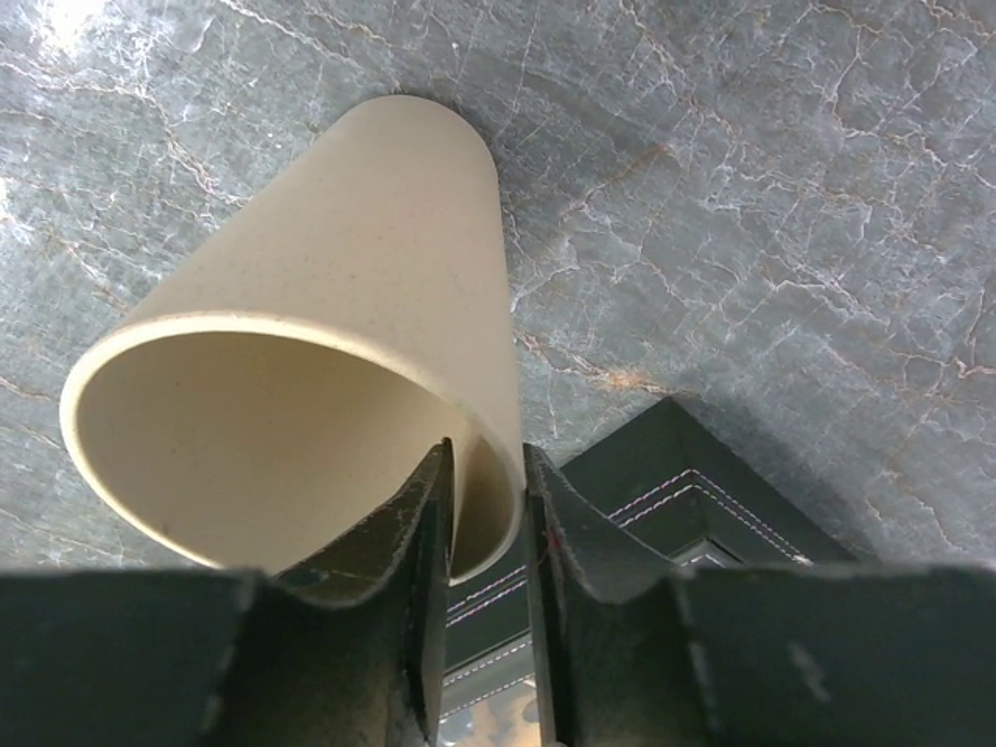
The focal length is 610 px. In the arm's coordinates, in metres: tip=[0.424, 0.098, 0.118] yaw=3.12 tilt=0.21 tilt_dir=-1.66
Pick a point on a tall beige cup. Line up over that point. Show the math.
Tall beige cup: pixel (277, 385)
Where the gripper would land: (487, 459)
Error right in the picture ≈ -0.056 m
Error up in the picture ≈ 0.006 m
Picture right, in the arm's axes = (cos(yaw), sin(yaw)) = (cos(3.12), sin(3.12)) = (-1.000, 0.022)
Picture up, in the arm's axes = (-sin(yaw), cos(yaw)) = (-0.022, -1.000)
Move = error right · picture right + error up · picture up = -0.056 · (-1.000, 0.022) + 0.006 · (-0.022, -1.000) = (0.056, -0.007) m
Goal = tip + move = (0.424, 0.098) + (0.056, -0.007) = (0.480, 0.091) m
Distance to move = √(0.056² + (-0.007)²) = 0.056 m
Lined up before moving (within 0.02 m)? 0.056 ≥ 0.02, so no
